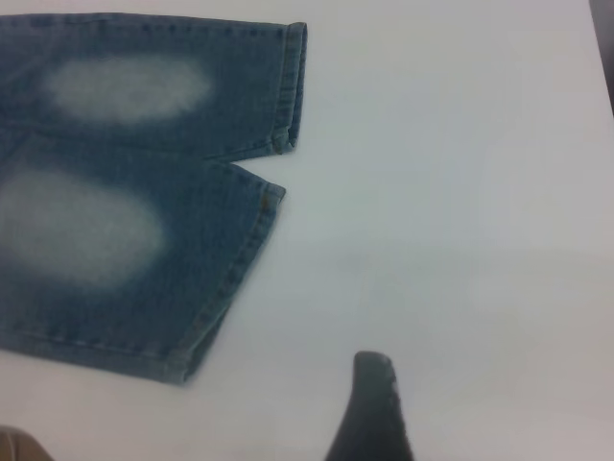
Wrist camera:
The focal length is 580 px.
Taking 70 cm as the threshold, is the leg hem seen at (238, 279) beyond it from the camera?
no
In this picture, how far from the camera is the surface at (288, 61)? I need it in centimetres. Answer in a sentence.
The depth is 60.4 cm.
